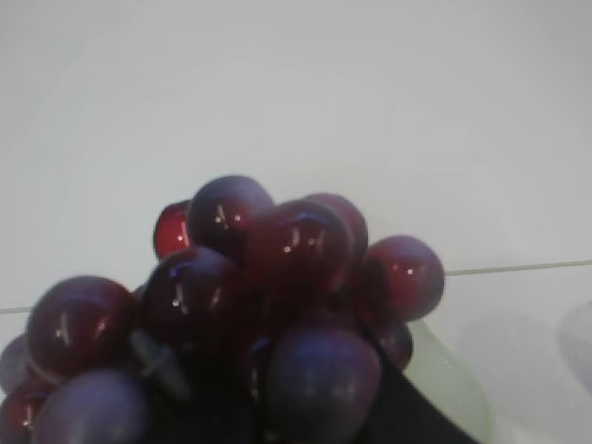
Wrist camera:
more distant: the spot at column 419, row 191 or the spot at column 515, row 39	the spot at column 515, row 39
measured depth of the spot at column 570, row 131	22.5 inches
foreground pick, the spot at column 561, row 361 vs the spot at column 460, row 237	the spot at column 561, row 361
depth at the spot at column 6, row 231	19.1 inches
